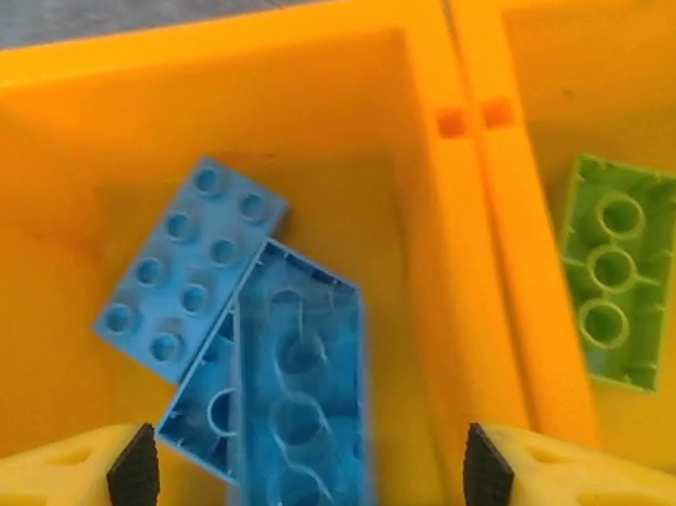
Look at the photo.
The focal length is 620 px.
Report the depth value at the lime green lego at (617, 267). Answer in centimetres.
17.9
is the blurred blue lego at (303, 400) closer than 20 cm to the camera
yes
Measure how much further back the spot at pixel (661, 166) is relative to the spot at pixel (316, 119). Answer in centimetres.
3.5
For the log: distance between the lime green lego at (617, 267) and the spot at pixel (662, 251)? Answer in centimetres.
1.3
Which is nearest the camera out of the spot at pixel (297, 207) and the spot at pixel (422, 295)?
spot at pixel (422, 295)
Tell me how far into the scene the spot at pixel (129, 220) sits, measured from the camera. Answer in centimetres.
20.0
